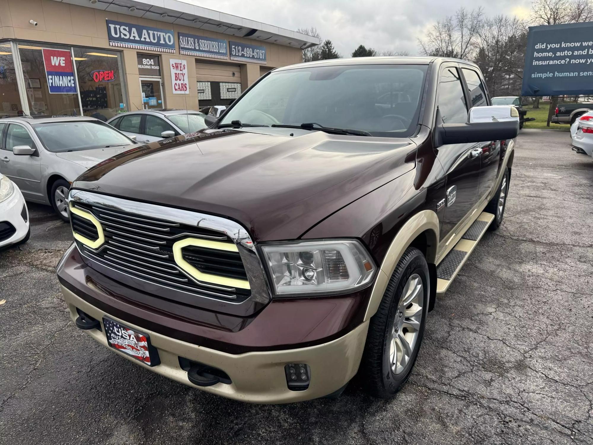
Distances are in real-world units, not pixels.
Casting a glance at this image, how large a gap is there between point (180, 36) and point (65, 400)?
1674 centimetres

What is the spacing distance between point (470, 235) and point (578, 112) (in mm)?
18229

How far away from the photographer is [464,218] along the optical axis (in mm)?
3455

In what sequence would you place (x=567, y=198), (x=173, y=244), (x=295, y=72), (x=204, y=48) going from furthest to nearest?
(x=204, y=48) → (x=567, y=198) → (x=295, y=72) → (x=173, y=244)

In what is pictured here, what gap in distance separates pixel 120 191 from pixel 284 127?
4.50ft

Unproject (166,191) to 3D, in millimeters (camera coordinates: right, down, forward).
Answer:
(-574, -136, 1844)

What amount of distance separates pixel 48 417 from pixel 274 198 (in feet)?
5.89

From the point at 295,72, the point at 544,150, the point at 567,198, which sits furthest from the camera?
the point at 544,150

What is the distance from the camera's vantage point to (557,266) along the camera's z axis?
421 centimetres

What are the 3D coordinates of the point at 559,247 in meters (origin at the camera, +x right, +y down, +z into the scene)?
(2.98, 0.28, 4.73)

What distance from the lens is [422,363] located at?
8.80 feet

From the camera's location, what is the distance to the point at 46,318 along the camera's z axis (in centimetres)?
336

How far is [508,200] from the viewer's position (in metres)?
6.89

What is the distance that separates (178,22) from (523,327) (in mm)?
16834

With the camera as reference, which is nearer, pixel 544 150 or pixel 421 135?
pixel 421 135

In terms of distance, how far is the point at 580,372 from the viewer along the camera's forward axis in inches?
101

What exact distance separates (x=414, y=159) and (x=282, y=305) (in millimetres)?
1251

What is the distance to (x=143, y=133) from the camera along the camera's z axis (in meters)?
8.80

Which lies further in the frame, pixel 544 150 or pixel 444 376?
pixel 544 150

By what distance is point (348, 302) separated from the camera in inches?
67.2

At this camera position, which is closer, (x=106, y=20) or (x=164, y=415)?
(x=164, y=415)

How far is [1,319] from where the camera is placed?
337cm

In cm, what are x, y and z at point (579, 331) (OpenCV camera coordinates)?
(205, 79, 303)
